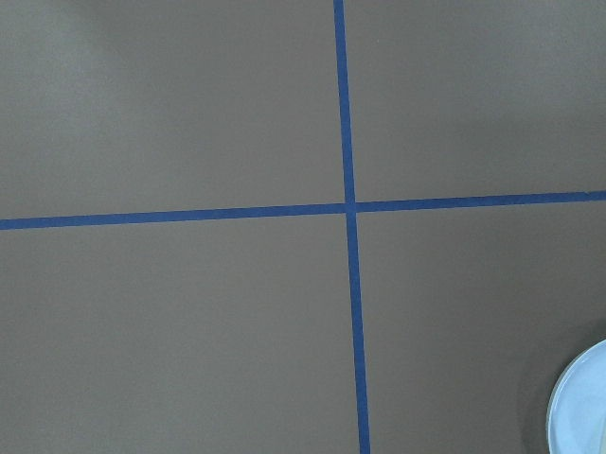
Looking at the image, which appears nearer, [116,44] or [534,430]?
[534,430]

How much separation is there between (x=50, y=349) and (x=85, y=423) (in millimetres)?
77

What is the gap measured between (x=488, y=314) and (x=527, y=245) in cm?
7.8

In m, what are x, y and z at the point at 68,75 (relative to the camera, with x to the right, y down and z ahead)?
(-0.235, -0.155, 0.440)

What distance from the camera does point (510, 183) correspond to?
430mm

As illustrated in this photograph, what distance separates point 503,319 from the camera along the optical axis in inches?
16.50

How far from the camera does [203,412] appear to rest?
0.411 meters

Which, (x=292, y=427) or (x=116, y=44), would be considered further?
(x=116, y=44)

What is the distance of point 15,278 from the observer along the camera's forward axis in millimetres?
422

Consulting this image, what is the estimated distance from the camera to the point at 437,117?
436 mm

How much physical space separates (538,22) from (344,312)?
353 mm

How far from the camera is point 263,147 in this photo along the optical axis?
433mm

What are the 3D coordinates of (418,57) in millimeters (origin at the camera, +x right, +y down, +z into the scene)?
(116, -173, 441)

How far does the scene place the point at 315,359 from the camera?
0.415m

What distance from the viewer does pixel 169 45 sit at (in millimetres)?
443

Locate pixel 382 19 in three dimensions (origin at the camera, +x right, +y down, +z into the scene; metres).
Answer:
(0.079, -0.213, 0.445)

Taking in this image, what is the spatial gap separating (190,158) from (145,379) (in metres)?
0.215

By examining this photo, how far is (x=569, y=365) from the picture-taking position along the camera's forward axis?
40.6 cm

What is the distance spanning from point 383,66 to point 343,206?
0.147 meters

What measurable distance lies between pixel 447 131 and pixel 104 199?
0.342 m
